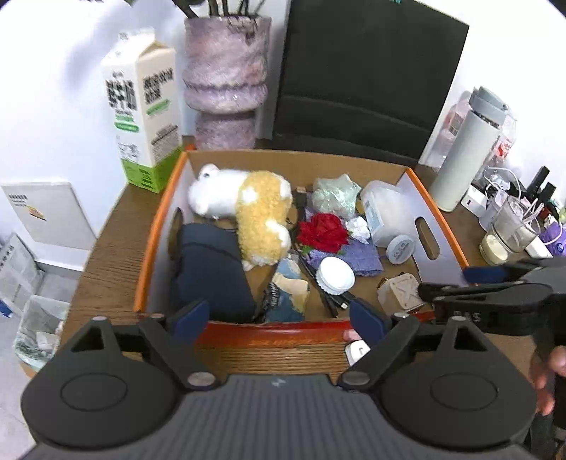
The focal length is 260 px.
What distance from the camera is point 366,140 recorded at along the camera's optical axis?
38.8 centimetres

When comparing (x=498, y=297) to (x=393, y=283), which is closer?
(x=498, y=297)

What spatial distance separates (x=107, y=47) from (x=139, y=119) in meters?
0.276

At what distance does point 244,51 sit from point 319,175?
0.204m

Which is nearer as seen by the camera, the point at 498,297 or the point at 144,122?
the point at 498,297

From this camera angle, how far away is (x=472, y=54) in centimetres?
31.8

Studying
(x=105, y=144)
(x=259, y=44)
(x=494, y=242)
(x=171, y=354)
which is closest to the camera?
(x=171, y=354)

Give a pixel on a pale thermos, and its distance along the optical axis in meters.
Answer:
[467, 156], 0.341 meters

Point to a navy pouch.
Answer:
[209, 265]

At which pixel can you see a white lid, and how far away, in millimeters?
(336, 274), 273 millimeters

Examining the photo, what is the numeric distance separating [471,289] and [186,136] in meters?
0.501

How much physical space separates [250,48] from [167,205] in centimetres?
22.6

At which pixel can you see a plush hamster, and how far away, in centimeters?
[258,212], 26.8 centimeters

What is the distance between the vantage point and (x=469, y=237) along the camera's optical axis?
0.390m

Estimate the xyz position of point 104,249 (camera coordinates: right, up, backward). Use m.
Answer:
(-0.225, -0.021, -0.287)

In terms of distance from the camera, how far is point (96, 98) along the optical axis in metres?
0.403

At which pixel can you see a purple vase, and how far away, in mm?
(225, 81), 303 mm

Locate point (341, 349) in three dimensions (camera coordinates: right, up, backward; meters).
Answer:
(0.064, -0.120, -0.251)

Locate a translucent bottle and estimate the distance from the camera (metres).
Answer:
(386, 216), 0.320 metres

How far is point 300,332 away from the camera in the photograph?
0.650ft

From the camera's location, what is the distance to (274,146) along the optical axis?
0.397 m

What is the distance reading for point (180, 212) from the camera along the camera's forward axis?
0.287 m

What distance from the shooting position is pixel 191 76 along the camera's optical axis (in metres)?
0.303
